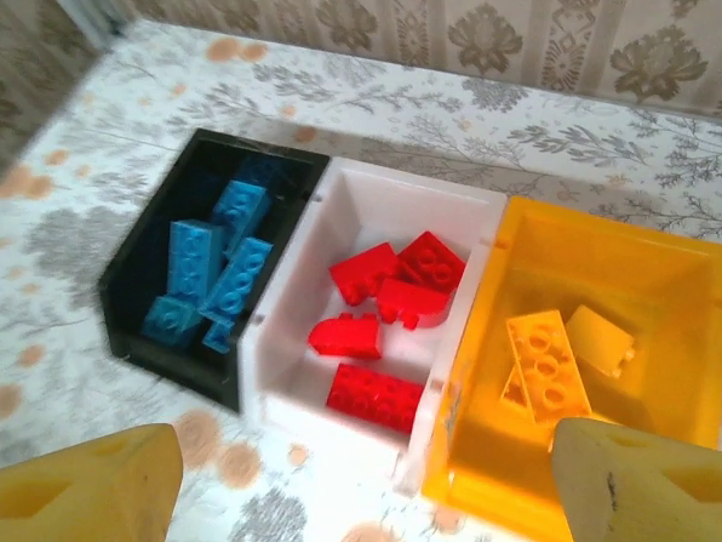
Which is the far one, the white bin at 377,188 or the orange-yellow bin at 697,263? Answer in a sentence.
Answer:
Measured from the camera, the farther of the white bin at 377,188 and the orange-yellow bin at 697,263 is the white bin.
Which of the spot at pixel 525,92 and the spot at pixel 320,441 is the camera farther from? Answer in a sentence.
Answer:
Given the spot at pixel 525,92 and the spot at pixel 320,441, the farther one from the lens is the spot at pixel 525,92.
Is the spot at pixel 303,127 further away from the camera than the spot at pixel 184,416? True or false?
Answer:
true
Judging from the image, how far is the spot at pixel 184,416 from the spot at pixel 485,423? Roughly is fine. Answer in a sentence.
Answer:
Measured point to point, the spot at pixel 184,416 and the spot at pixel 485,423 are 22 centimeters apart.
From where this photo was taken, how far away is the spot at pixel 399,295? Roughly is fine. Answer in a sentence.
Answer:
The estimated depth of the spot at pixel 399,295 from the camera is 32 centimeters.
Depth reading at the spot at pixel 469,36? Roughly is fine. Answer in a sentence.
Answer:
The z-distance from the camera to the spot at pixel 469,36 is 42 centimeters.
What's the depth of the spot at pixel 485,423 in this frame? Roughly is fine. Answer in a sentence.
Answer:
The spot at pixel 485,423 is at a depth of 31 centimeters.
